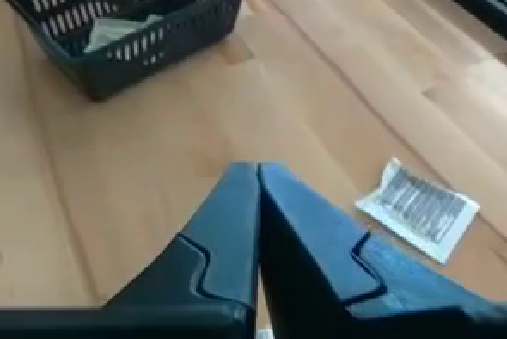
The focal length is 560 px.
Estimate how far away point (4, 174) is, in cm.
35.6
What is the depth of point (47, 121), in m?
0.39
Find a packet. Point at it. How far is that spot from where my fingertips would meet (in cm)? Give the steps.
Where the fingertips would meet: at (268, 193), depth ~ 10.9 cm
Packet: at (420, 207), depth ~ 32.1 cm
Forward = object depth - fingertip depth = 32.1 - 10.9 = 21.2 cm
Right of the fingertips ~ 10.8 cm
Down from the fingertips ~ 4.4 cm
Distance = sqrt(forward**2 + right**2 + down**2) = sqrt(21.2**2 + 10.8**2 + 4.4**2) = 24.2 cm
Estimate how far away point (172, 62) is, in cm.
42.3
